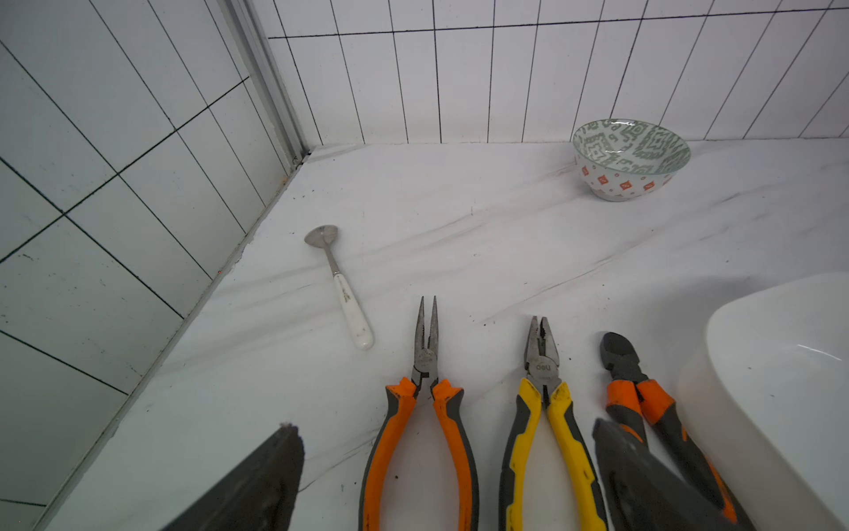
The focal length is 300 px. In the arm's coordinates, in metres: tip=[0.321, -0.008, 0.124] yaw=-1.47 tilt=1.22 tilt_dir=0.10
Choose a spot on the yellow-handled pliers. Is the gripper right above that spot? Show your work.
Yellow-handled pliers: pixel (544, 391)
Spot straight below the gripper: (444, 495)
Gap right in the image: about 0.072 m
Gap up in the image: about 0.054 m
Image right, in the arm's axes = (cos(yaw), sin(yaw)) = (cos(-1.47), sin(-1.47)) = (0.101, -0.995)
Image up, in the arm's axes = (-sin(yaw), cos(yaw)) = (0.995, 0.101)
Move = gap right * image right + gap up * image up = 0.072 * (0.101, -0.995) + 0.054 * (0.995, 0.101) = (0.061, -0.066) m
New position = tip + move = (0.321, -0.008) + (0.061, -0.066) = (0.382, -0.074) m
Length of the move = sqrt(0.061^2 + (-0.066)^2) = 0.090 m
Lined up (within 0.02 m)? 0.090 >= 0.02, so no
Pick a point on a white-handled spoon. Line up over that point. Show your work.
White-handled spoon: pixel (319, 238)
Spot straight below the gripper: (444, 495)
Gap right in the image: about -0.135 m
Gap up in the image: about 0.222 m
Image right, in the arm's axes = (cos(yaw), sin(yaw)) = (cos(-1.47), sin(-1.47)) = (0.101, -0.995)
Image up, in the arm's axes = (-sin(yaw), cos(yaw)) = (0.995, 0.101)
Move = gap right * image right + gap up * image up = -0.135 * (0.101, -0.995) + 0.222 * (0.995, 0.101) = (0.207, 0.157) m
New position = tip + move = (0.321, -0.008) + (0.207, 0.157) = (0.528, 0.149) m
Length of the move = sqrt(0.207^2 + 0.157^2) = 0.260 m
Lined up already (within 0.02 m)? 0.260 >= 0.02, so no
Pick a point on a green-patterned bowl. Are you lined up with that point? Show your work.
Green-patterned bowl: pixel (632, 153)
Spot straight below the gripper: (444, 495)
Gap right in the image: about 0.241 m
Gap up in the image: about 0.321 m
Image right, in the arm's axes = (cos(yaw), sin(yaw)) = (cos(-1.47), sin(-1.47)) = (0.101, -0.995)
Image up, in the arm's axes = (-sin(yaw), cos(yaw)) = (0.995, 0.101)
Move = gap right * image right + gap up * image up = 0.241 * (0.101, -0.995) + 0.321 * (0.995, 0.101) = (0.344, -0.207) m
New position = tip + move = (0.321, -0.008) + (0.344, -0.207) = (0.665, -0.215) m
Length of the move = sqrt(0.344^2 + (-0.207)^2) = 0.401 m
Lined up (within 0.02 m)? 0.401 >= 0.02, so no
